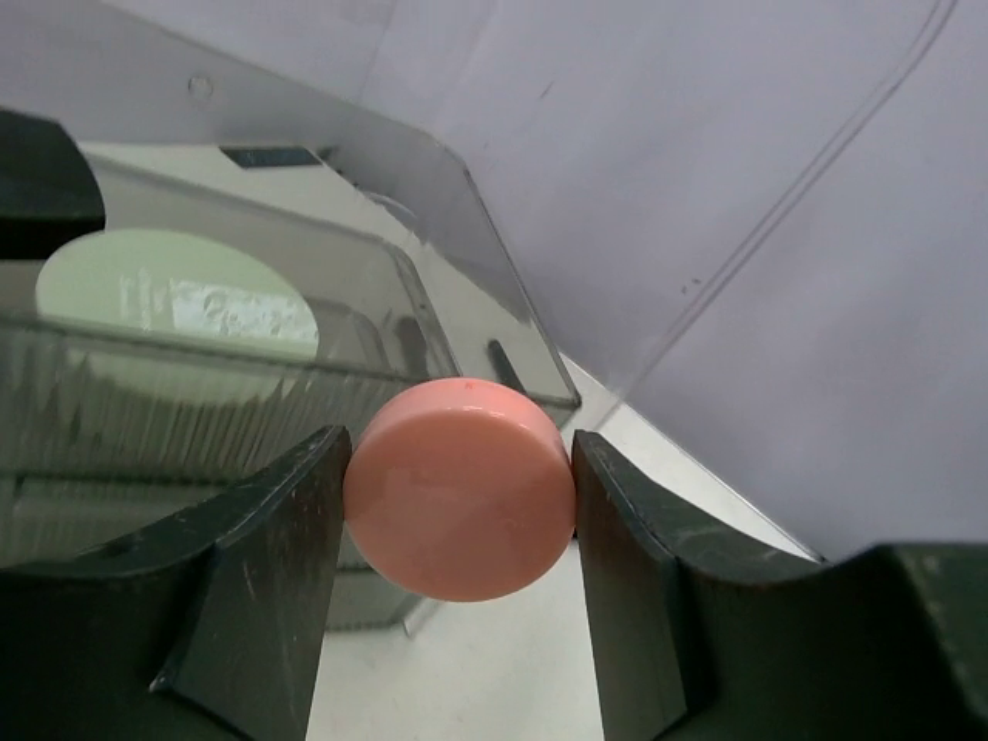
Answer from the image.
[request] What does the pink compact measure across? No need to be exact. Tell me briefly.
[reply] 5 cm, roughly.
